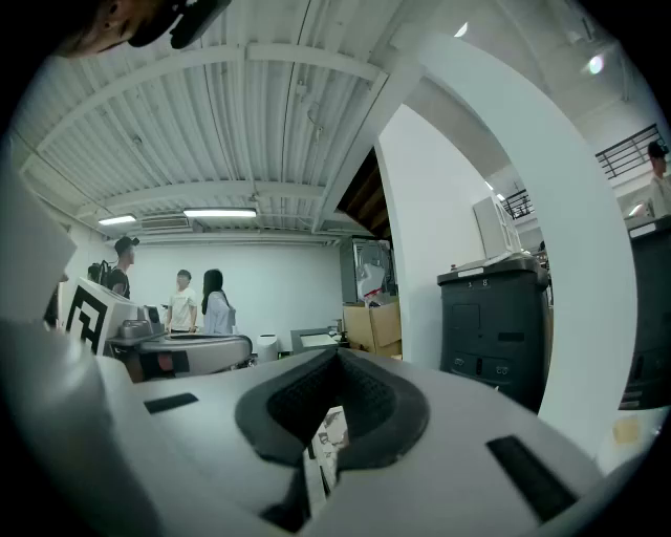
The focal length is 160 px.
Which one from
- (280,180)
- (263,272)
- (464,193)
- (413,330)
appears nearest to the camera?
(413,330)

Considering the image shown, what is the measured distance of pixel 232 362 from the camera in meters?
0.117

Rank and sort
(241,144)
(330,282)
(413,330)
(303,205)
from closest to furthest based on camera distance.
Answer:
(413,330) < (241,144) < (303,205) < (330,282)

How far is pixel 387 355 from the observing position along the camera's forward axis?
0.989 m

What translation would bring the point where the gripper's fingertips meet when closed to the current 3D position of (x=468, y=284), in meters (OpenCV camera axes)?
(0.657, 0.022, 0.550)

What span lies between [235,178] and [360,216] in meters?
2.037

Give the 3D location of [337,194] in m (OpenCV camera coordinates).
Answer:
(-0.009, -1.073, 2.132)

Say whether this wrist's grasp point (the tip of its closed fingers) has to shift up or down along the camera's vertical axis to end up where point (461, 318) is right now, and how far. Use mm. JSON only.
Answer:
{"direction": "down", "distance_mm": 198}

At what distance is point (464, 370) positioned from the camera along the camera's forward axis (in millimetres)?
597

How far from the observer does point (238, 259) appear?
3125 millimetres

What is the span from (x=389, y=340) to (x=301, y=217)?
9.013ft

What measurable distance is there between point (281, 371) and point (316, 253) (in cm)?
373.7

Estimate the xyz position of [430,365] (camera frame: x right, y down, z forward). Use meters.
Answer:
(0.657, 0.681, 0.927)

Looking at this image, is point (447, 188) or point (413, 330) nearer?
point (413, 330)

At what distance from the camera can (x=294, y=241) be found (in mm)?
3576

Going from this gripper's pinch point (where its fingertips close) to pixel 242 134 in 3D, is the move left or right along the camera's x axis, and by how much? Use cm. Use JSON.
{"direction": "left", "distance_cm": 95.8}

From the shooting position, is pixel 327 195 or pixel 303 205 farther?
pixel 303 205

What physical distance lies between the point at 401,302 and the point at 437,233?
0.683 meters

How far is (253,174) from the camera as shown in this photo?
1847 mm

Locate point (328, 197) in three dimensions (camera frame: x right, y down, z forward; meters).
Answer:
(-0.133, -1.061, 2.210)

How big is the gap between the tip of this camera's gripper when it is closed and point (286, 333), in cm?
348.3

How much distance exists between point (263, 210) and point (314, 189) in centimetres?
110.7

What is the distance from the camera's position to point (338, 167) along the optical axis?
1.635 m

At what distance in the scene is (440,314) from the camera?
1030mm

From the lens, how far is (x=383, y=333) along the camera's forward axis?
98.1cm

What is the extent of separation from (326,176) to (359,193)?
530mm
